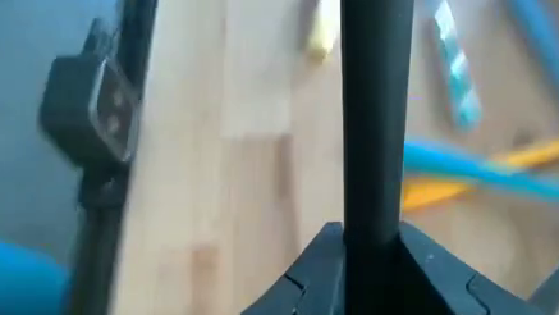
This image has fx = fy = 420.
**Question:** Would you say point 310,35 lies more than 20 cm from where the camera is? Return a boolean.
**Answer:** true

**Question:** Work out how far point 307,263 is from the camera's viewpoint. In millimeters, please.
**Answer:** about 79 mm

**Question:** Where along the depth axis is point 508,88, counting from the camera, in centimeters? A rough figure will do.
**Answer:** about 28 cm

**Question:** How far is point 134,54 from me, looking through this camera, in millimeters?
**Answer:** about 297 mm

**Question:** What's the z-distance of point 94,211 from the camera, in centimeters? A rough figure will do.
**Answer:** about 24 cm

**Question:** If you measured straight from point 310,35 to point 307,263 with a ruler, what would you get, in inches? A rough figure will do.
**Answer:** about 10 in

